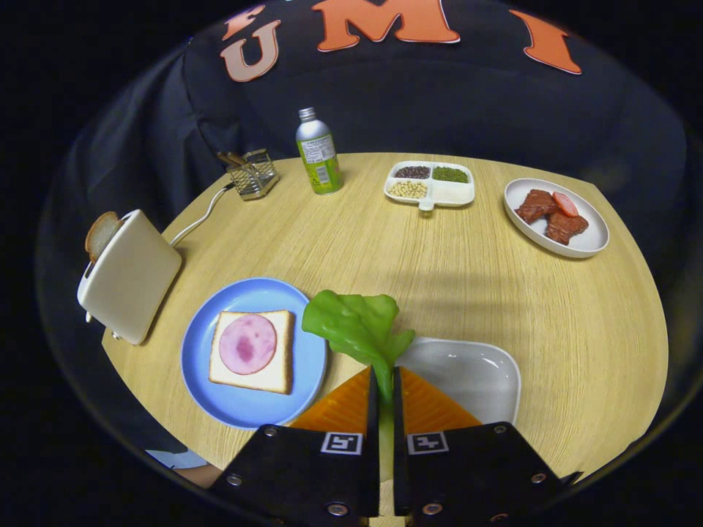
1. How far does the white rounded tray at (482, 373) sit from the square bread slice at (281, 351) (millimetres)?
~200 mm.
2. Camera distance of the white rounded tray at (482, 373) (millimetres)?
~178 mm.
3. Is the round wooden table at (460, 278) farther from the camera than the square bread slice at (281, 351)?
Yes.
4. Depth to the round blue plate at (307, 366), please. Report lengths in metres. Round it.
~0.22 m.
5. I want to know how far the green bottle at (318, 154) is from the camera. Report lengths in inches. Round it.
~15 in.
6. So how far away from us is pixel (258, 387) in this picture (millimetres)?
~200 mm.
